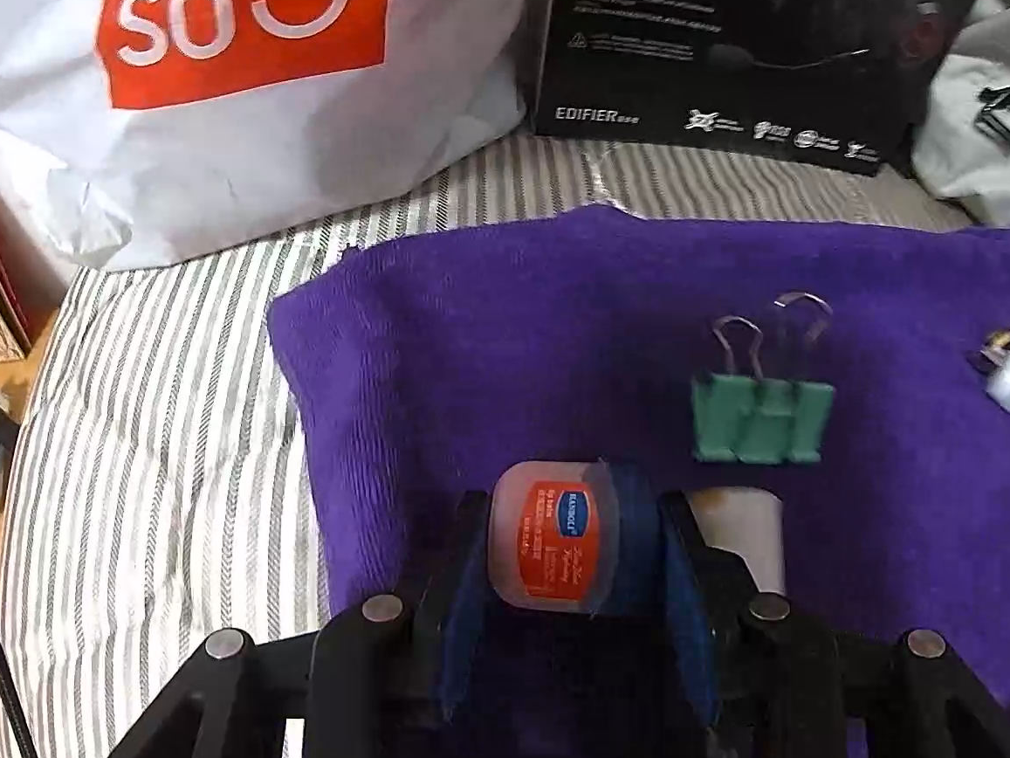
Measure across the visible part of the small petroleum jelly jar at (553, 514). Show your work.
Physical span ≈ 3.2 cm
Endpoints: (552, 610), (555, 462)
Span in the image = √((555 - 552)² + (610 - 462)²) = 148 px
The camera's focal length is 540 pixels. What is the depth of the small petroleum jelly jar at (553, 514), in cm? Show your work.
Distance from the camera = focal length · physical span / span in the image = 540 · 3.2 / 148 = 11.7 cm
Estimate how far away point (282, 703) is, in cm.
6.4
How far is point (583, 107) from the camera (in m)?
0.23
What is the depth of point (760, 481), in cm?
15.8
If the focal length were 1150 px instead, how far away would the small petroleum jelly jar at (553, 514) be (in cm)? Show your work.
Distance from the camera = focal length · physical span / span in the image = 1150 · 3.2 / 148 = 24.9 cm
